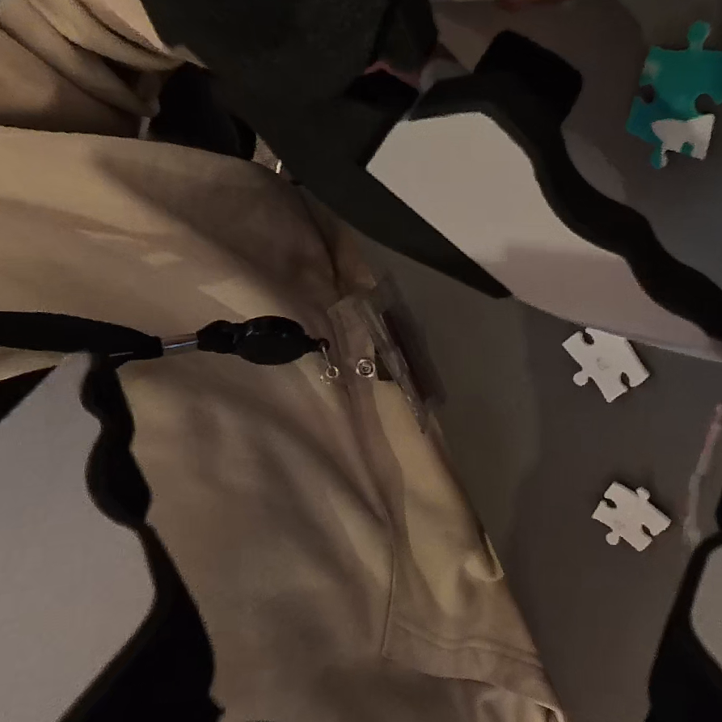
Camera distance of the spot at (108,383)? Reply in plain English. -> 11.5 cm, roughly.
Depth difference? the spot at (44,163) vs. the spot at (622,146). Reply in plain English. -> 13.8 cm.
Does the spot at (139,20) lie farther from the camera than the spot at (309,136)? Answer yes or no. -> Yes
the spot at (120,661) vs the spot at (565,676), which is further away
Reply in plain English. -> The spot at (565,676) is the more distant one.
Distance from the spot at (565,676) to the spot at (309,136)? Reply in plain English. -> My estimate is 33.6 cm.
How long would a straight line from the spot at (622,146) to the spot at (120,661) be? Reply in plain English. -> 20.5 cm
